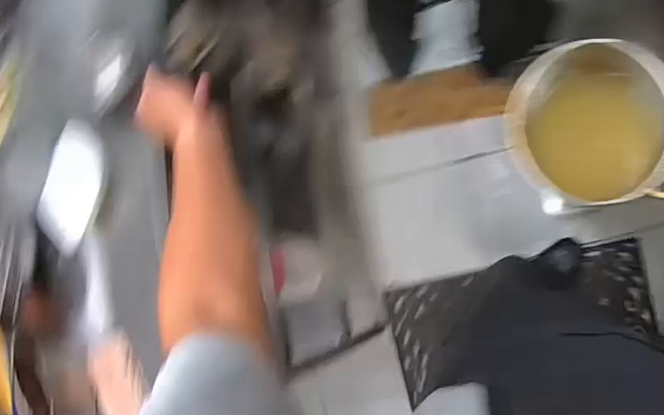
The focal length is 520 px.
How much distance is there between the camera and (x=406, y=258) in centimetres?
145.3

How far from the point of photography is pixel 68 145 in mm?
764

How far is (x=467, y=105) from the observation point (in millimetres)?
1440

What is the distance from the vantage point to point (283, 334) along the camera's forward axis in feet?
3.44

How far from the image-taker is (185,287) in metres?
0.42

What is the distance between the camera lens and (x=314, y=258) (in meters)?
1.30

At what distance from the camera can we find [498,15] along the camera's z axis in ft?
3.90

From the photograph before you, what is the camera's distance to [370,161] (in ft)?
4.77

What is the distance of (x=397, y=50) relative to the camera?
134.7 cm
